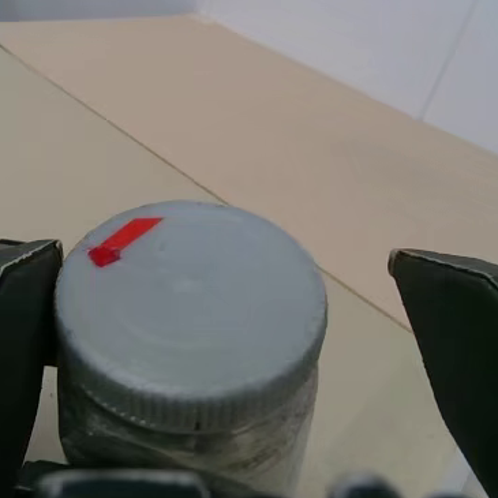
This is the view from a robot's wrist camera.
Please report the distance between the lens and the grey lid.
Estimated at 3.1 inches.
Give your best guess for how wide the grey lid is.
About 1.6 inches, judging by the image.
